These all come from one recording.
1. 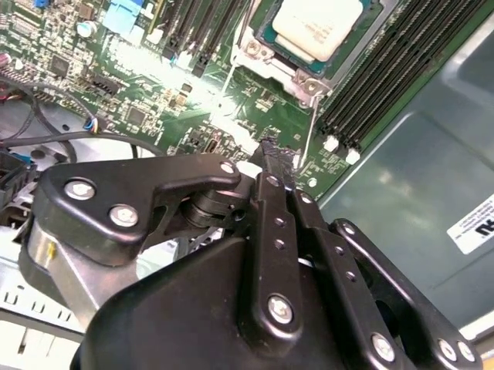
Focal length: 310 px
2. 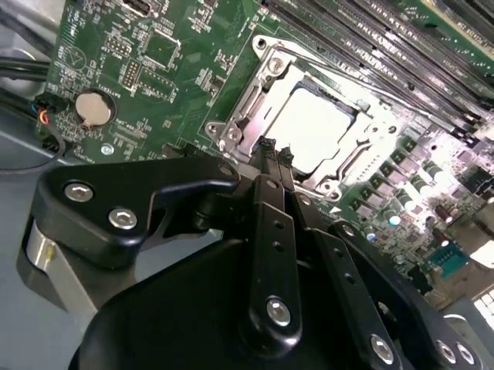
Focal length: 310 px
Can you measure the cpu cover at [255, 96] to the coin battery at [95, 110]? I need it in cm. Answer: 9.3cm
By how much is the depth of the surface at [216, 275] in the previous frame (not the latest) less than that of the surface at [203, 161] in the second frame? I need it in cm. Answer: 3.9cm
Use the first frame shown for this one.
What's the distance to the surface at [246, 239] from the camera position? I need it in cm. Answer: 9.0cm
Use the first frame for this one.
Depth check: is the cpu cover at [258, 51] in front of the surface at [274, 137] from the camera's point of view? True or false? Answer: true
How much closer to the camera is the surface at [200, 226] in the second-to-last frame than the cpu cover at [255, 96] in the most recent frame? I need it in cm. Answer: 6.0cm
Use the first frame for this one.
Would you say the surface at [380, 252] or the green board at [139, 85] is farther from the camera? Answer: the green board at [139, 85]
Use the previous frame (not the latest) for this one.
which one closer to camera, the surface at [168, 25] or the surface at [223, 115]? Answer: the surface at [168, 25]
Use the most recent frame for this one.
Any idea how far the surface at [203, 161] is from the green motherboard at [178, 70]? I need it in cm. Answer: 8.4cm
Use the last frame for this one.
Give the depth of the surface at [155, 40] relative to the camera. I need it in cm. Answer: 16.3cm
